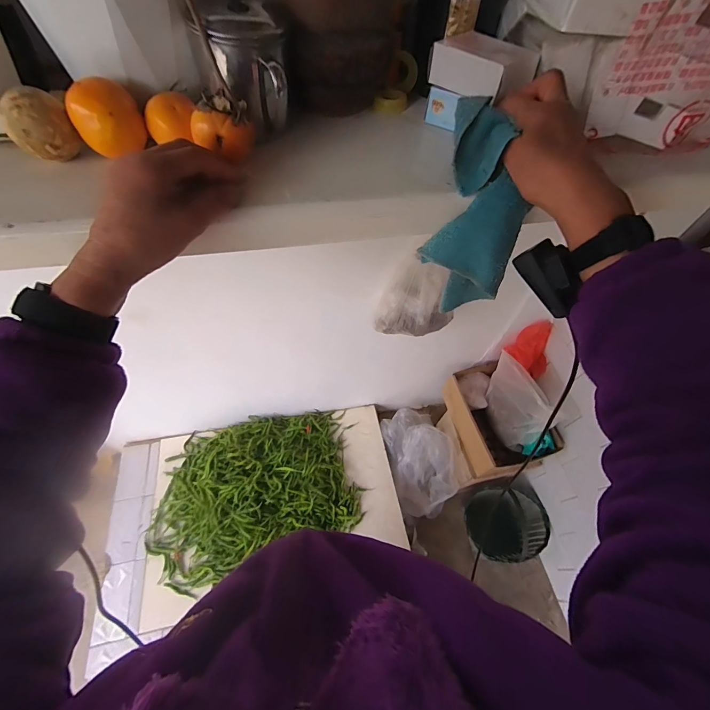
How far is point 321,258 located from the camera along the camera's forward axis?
109.5cm

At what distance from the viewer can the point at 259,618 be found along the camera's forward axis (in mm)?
257

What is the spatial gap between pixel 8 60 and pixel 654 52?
598 millimetres

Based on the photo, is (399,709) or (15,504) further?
(15,504)

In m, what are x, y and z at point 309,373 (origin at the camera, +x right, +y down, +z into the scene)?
(-0.175, 0.073, 1.310)

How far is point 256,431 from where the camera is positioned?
1265 millimetres

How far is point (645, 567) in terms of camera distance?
0.201 meters

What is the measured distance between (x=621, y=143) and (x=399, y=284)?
0.454 m

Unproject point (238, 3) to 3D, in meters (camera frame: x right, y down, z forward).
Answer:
(-0.105, -0.318, 0.306)

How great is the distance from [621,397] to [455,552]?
4.176 ft

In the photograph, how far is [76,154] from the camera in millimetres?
329

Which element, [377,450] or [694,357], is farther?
[377,450]

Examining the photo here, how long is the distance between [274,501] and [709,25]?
4.277 ft

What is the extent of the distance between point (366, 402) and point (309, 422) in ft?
0.808

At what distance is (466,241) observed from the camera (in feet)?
1.122

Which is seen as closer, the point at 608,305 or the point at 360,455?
the point at 608,305

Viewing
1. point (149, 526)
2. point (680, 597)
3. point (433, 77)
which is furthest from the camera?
point (149, 526)

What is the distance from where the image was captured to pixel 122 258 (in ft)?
0.808

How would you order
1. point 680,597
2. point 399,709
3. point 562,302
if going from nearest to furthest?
1. point 399,709
2. point 680,597
3. point 562,302

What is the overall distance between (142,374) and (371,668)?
48.44 inches

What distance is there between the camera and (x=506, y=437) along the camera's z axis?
3.865 feet

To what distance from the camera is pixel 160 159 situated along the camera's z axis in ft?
0.824

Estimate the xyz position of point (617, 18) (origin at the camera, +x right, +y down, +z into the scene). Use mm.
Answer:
(226, -290, 292)
